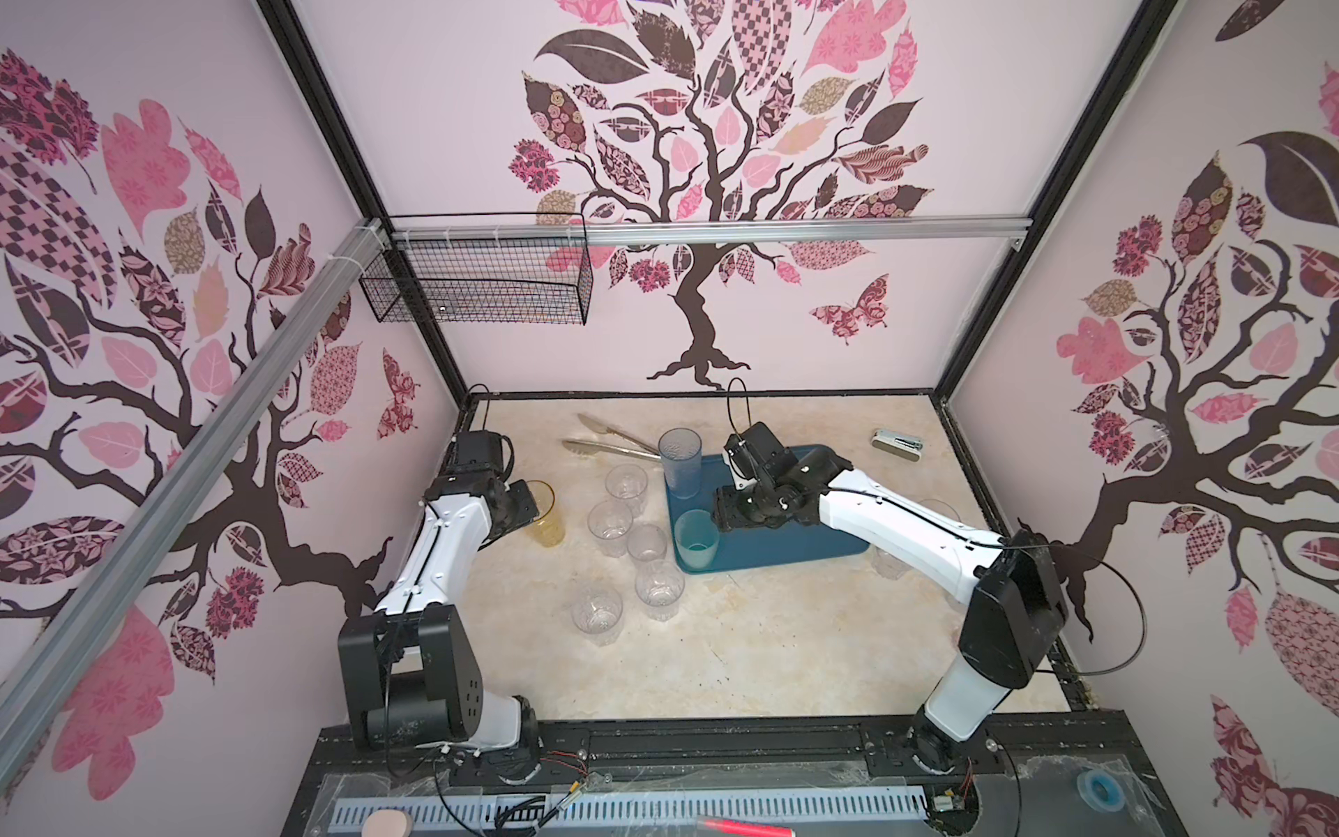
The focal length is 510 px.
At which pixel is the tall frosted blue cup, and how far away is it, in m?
(681, 448), 1.012 m
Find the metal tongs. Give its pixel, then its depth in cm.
(617, 441), 113.7 cm
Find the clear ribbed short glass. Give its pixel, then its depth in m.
(597, 611), 0.886 m
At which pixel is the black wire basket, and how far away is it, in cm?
(538, 282), 82.2 cm
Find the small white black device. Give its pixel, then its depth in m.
(909, 448), 1.107 m
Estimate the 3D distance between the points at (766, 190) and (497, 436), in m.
0.629
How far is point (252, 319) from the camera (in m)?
0.662
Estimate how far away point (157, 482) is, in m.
0.535
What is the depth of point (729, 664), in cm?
84.5
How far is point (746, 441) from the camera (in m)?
0.662
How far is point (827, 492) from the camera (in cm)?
57.3
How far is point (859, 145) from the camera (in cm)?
84.7
